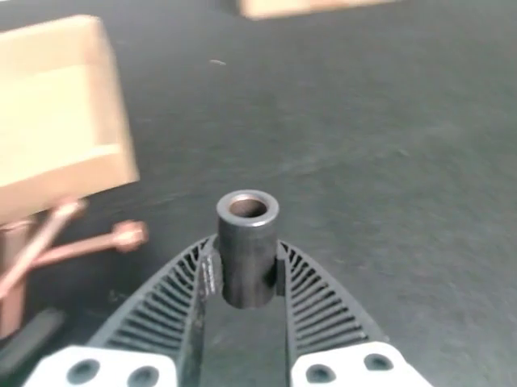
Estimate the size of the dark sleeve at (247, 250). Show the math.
Real span ~ 4.2 cm
Edges: (247, 189), (247, 307)
Span in the image = 307 - 189 = 118 px
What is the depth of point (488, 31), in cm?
36.6
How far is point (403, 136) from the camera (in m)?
0.299
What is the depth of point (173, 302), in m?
0.098
